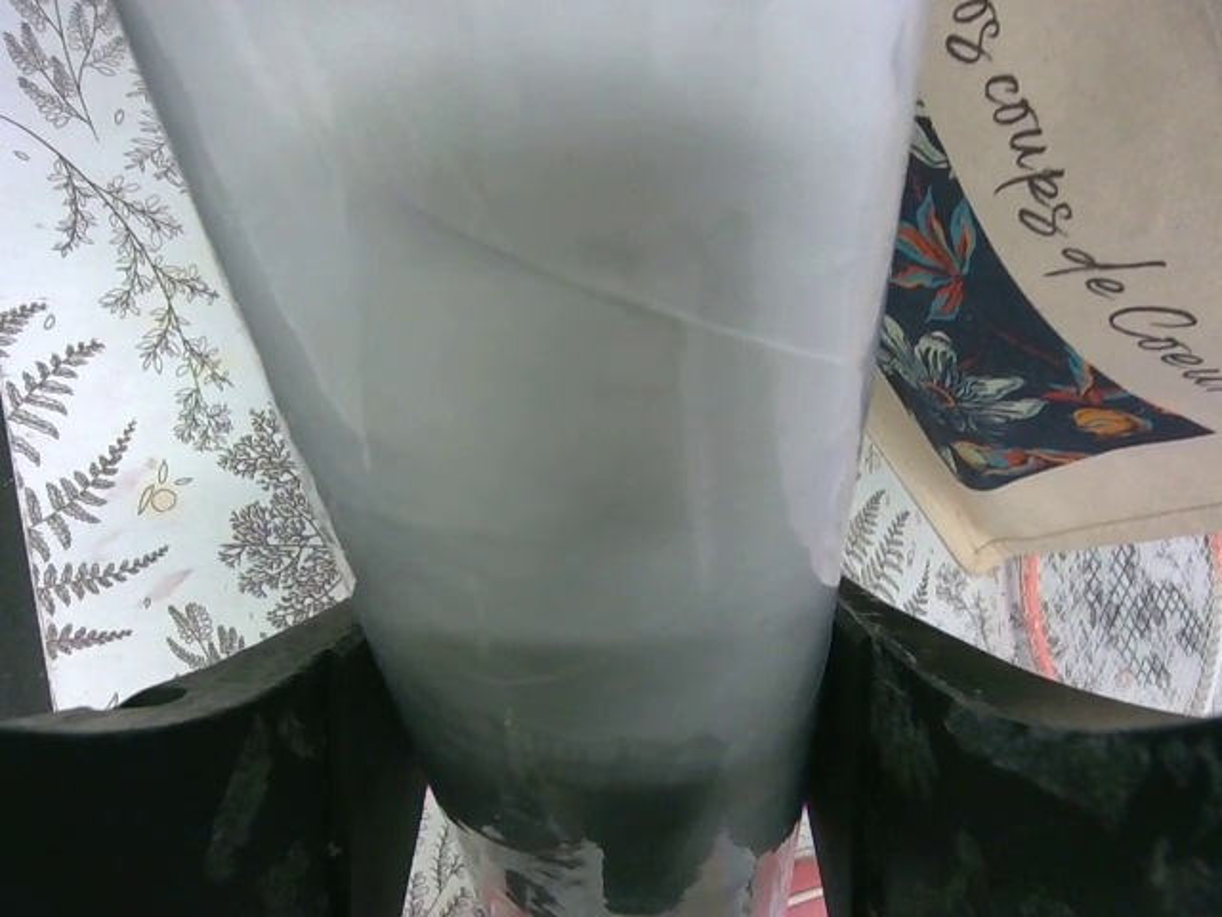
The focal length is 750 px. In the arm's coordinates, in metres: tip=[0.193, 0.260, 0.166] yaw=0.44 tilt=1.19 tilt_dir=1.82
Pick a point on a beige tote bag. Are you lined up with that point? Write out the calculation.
Beige tote bag: pixel (1045, 415)
Spot straight below the gripper: (439, 616)
Offset right in the picture ≈ 0.212 m
Offset up in the picture ≈ 0.078 m
Picture right, in the arm's axes = (cos(yaw), sin(yaw)) = (cos(0.44), sin(0.44)) = (0.905, 0.426)
Picture up, in the arm's axes = (-sin(yaw), cos(yaw)) = (-0.426, 0.905)
Move = offset right * picture right + offset up * picture up = 0.212 * (0.905, 0.426) + 0.078 * (-0.426, 0.905) = (0.159, 0.161) m
Target = tip + move = (0.193, 0.260) + (0.159, 0.161) = (0.352, 0.421) m
Distance to move = sqrt(0.159^2 + 0.161^2) = 0.226 m
Lined up (within 0.02 m)? 0.226 >= 0.02, so no
